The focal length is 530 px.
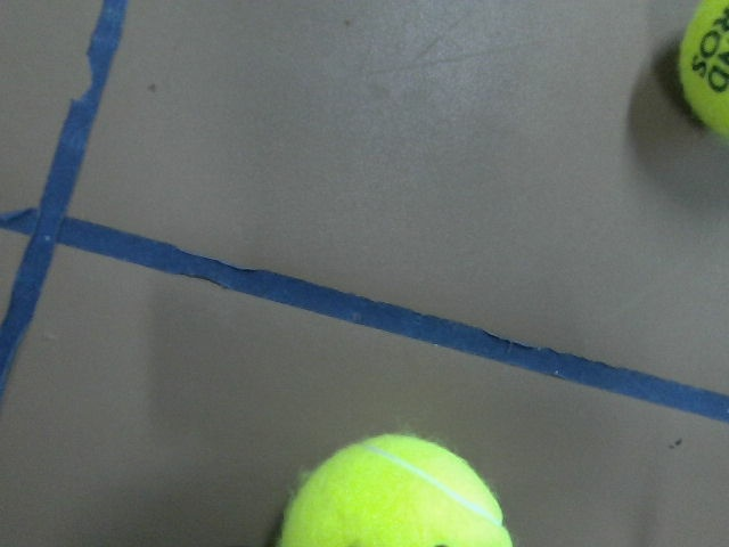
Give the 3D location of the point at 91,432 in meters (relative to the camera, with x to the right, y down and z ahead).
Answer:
(-0.095, 0.056, 0.183)

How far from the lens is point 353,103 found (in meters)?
0.193

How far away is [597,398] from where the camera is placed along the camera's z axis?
0.643ft

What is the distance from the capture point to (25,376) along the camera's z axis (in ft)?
0.596

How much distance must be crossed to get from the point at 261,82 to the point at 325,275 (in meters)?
0.074

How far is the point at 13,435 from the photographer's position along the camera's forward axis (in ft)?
0.593

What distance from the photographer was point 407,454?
5.89 inches

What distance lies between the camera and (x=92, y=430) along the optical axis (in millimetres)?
183

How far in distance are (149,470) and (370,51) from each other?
169mm

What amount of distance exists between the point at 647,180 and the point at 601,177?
0.018m

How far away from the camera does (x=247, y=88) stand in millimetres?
191

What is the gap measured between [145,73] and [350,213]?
0.089 meters

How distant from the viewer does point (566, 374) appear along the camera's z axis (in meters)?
0.195

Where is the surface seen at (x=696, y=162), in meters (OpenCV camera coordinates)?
(0.127, -0.042, 0.202)

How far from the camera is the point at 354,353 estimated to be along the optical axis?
0.190 m

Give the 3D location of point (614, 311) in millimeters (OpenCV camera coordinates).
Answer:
(93, 15, 197)

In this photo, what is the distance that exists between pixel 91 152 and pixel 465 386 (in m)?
0.158
